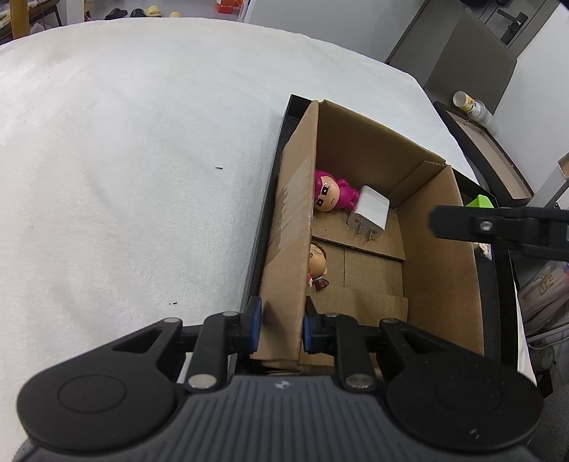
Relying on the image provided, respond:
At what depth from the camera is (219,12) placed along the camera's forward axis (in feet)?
5.15

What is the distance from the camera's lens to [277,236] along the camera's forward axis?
0.19m

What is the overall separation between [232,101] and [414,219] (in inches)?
10.78

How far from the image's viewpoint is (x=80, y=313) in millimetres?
159

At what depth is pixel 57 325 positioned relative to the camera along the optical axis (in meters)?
0.15

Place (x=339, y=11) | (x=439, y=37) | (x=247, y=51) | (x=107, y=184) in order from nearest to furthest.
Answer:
1. (x=107, y=184)
2. (x=247, y=51)
3. (x=439, y=37)
4. (x=339, y=11)

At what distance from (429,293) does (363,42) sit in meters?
1.73

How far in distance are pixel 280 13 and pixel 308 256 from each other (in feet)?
5.47

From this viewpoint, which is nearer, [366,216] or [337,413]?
[337,413]

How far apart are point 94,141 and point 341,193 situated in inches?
10.86

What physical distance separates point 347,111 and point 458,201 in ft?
0.43

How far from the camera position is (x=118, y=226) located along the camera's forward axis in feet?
0.67

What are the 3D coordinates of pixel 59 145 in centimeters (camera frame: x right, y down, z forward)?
(-25.9, -10.2, 21.8)

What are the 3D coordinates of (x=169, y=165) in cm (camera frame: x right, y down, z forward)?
(-11.6, -6.7, 25.0)

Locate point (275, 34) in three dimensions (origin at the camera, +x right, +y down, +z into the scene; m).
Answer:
(-0.019, -0.463, 0.511)

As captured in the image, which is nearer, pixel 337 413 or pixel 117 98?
pixel 337 413

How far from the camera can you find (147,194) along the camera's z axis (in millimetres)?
227

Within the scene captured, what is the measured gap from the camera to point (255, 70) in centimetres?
39.5

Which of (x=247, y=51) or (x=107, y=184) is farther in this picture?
(x=247, y=51)

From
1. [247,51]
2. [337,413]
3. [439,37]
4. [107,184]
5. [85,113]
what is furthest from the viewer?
[439,37]

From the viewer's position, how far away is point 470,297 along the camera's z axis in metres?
0.17

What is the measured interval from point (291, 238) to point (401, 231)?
0.617 feet

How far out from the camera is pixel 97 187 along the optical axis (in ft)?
0.70
